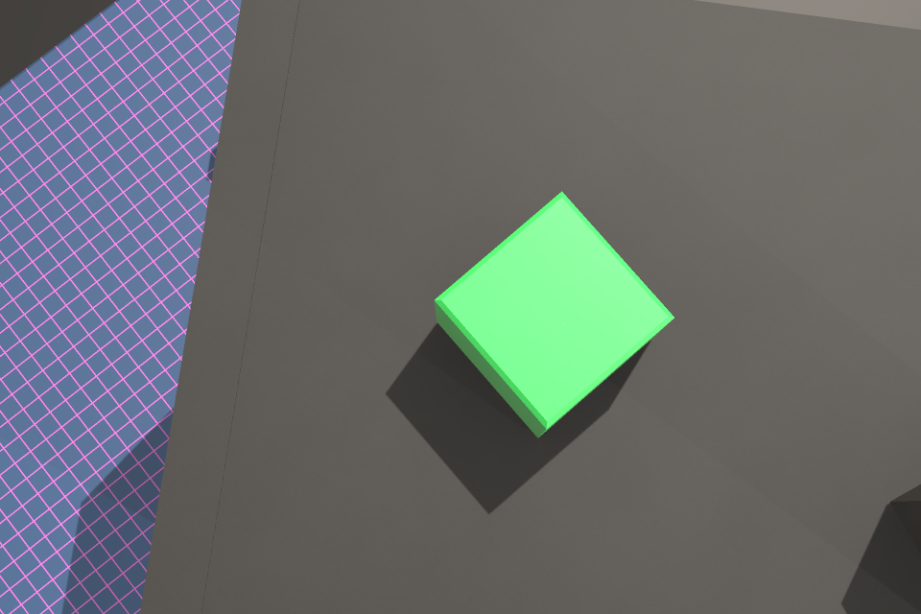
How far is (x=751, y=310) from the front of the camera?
1.150ft

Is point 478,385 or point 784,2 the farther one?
point 784,2

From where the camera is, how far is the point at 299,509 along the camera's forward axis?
344 mm

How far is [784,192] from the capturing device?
35.5 cm

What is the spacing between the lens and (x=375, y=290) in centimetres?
35.1

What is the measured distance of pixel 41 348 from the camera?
70.2 cm

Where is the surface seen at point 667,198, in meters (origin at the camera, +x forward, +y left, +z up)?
(0.355, -0.051, 0.027)

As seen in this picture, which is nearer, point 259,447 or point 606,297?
point 606,297

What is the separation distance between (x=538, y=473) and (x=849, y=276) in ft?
0.297

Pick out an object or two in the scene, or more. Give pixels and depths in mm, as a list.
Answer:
- cube (550,314): 313 mm

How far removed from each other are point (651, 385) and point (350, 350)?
0.074m

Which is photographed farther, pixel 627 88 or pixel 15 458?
pixel 15 458

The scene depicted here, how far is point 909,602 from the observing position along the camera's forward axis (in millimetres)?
340

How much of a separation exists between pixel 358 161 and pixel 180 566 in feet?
0.352

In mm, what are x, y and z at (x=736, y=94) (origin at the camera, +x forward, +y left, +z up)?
(359, -69, 53)

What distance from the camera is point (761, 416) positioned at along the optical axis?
1.138 ft

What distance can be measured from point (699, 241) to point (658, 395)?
0.040 m

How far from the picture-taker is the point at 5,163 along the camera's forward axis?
71.5cm
